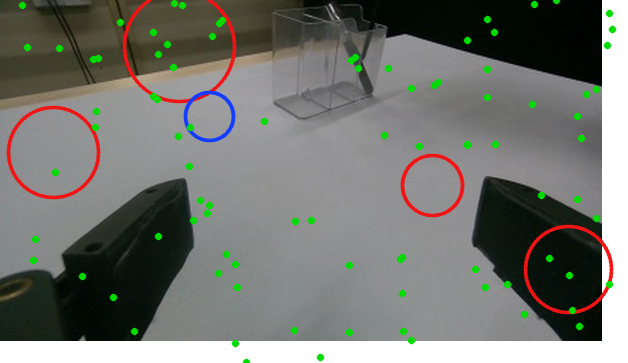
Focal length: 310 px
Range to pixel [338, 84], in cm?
roughly 34.6 centimetres
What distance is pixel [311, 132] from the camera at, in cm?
roughly 32.0 centimetres
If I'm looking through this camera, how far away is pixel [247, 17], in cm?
roughly 155.4 centimetres
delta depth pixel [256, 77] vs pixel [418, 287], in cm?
roughly 24.9 centimetres
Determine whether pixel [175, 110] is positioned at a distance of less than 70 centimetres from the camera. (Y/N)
Y
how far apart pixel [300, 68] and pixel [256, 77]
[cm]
roughly 13.8 centimetres
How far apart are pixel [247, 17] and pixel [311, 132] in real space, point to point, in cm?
roughly 146.4 centimetres
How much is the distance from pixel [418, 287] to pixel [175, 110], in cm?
roughly 29.7 centimetres
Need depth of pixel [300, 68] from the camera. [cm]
roughly 31.1 centimetres
